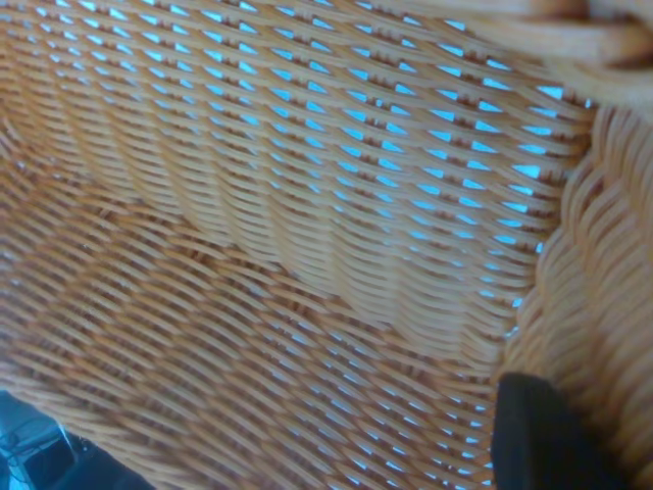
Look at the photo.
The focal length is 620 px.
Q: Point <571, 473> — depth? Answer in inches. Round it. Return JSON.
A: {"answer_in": 3}
